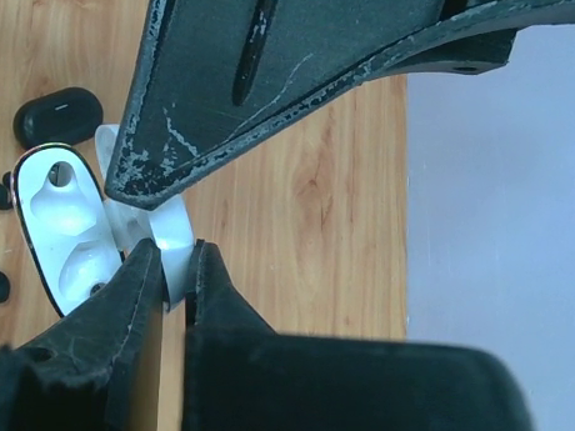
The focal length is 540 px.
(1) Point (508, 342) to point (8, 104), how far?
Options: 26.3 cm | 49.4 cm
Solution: 49.4 cm
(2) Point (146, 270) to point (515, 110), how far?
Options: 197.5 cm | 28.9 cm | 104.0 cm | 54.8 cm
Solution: 54.8 cm
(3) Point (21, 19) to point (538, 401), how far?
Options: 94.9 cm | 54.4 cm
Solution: 54.4 cm
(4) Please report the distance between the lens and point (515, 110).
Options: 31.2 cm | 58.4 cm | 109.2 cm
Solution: 58.4 cm
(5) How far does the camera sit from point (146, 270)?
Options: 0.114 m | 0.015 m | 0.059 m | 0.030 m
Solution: 0.114 m
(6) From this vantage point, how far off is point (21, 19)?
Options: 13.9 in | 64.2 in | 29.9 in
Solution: 13.9 in
